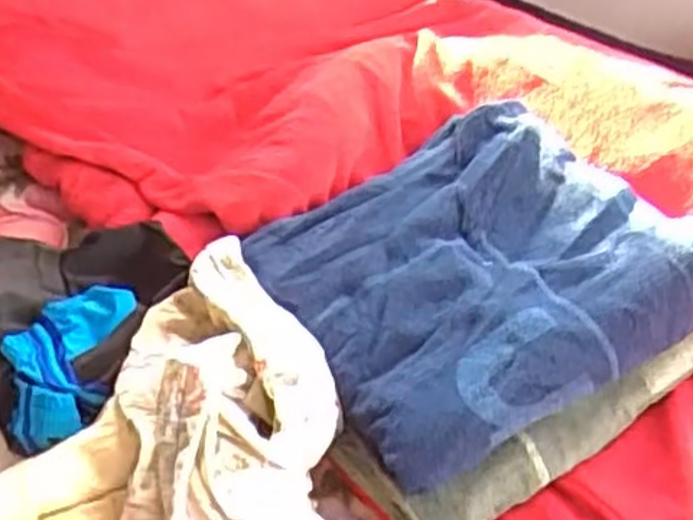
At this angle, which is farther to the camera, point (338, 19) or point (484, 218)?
point (338, 19)

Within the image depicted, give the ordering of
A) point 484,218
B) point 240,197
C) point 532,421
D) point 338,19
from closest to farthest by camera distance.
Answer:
point 532,421
point 484,218
point 240,197
point 338,19

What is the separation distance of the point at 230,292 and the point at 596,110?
401mm

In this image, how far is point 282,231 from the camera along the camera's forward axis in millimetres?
887

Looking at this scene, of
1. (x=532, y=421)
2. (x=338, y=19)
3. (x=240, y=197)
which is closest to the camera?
(x=532, y=421)

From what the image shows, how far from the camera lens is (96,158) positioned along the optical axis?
3.427ft

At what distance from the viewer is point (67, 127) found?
3.427 ft

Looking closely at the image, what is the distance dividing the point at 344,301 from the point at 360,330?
0.114 feet

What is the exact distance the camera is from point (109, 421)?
0.793m

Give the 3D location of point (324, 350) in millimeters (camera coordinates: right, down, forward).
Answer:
(-20, 79, 801)

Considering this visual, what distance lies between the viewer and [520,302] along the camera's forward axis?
75.1cm

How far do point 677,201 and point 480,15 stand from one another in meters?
0.315

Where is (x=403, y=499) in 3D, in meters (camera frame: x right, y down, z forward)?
(0.046, 0.193, 0.739)

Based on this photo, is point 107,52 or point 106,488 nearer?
point 106,488

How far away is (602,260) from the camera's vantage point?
0.775 meters

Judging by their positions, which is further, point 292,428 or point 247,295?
point 247,295

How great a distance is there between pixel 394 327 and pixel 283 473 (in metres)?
0.159

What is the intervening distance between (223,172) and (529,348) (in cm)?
41.3

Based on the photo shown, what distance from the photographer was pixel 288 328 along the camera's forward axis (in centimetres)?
81.2

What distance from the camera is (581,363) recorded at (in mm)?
717

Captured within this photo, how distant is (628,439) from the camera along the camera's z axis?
748 millimetres

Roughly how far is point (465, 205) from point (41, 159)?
21.20 inches

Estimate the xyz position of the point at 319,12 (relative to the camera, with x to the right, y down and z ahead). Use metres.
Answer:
(-0.031, -0.283, 1.046)
